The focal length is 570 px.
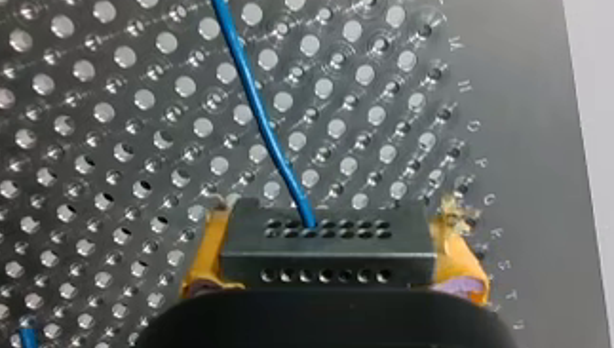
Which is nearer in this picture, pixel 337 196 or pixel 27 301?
pixel 337 196

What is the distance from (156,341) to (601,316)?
0.997ft

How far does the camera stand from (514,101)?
0.885ft

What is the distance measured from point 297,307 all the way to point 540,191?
0.24 m

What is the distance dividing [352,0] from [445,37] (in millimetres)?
45

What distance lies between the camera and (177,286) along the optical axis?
30.4 centimetres

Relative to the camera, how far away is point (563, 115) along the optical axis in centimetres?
27.2

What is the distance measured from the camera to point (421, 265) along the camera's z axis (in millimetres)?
113

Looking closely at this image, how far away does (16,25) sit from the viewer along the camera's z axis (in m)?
0.26

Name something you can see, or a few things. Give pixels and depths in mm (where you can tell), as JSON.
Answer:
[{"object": "perforated table", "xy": [48, 135], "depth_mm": 274}, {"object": "blue cable", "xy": [255, 107]}, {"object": "black connector", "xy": [324, 240], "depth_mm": 118}]

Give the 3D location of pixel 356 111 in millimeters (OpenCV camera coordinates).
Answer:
(23, -30, 271)

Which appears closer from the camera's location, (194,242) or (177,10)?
(177,10)

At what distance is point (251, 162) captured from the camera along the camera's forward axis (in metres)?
0.28

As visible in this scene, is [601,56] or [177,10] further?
[601,56]

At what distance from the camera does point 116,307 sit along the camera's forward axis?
1.018 feet

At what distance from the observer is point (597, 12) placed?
90.5 cm

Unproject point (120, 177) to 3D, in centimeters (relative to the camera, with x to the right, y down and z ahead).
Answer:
(-9.1, 0.2, 28.3)

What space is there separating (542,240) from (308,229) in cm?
21.4
